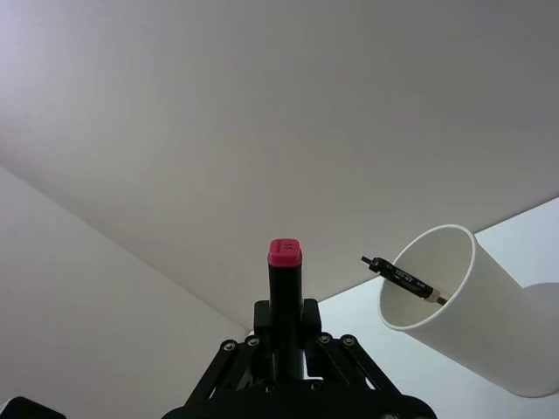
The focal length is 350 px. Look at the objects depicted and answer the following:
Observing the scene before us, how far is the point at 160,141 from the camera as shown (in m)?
0.492

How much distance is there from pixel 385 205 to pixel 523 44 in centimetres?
21.6

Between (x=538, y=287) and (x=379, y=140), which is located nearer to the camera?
(x=538, y=287)

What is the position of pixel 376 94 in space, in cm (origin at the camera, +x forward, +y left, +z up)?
(32.8, -9.5, 11.0)

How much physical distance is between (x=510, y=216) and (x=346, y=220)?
0.191 metres

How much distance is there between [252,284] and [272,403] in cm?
63.8

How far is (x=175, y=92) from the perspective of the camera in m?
0.416

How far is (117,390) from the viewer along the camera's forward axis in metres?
0.669

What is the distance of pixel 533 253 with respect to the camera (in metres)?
0.331

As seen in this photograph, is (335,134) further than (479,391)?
Yes

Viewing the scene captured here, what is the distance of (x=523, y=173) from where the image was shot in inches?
13.11

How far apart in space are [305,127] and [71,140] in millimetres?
415

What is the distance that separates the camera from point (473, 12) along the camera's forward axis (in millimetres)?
253

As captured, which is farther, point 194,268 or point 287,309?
point 194,268

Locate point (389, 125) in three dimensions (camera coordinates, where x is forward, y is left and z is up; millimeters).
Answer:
(347, -114, 86)

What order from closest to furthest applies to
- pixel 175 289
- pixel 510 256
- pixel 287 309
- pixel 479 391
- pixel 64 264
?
1. pixel 287 309
2. pixel 479 391
3. pixel 510 256
4. pixel 64 264
5. pixel 175 289

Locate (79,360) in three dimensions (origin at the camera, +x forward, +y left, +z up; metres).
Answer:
(0.655, 0.380, -0.291)

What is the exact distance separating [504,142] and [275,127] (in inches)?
9.14

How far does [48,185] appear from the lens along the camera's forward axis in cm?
73.6

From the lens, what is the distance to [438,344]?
0.222m

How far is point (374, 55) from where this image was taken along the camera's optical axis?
30.2cm

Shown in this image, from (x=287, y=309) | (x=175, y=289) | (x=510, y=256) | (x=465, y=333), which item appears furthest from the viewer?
(x=175, y=289)

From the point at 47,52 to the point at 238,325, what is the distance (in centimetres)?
66.4
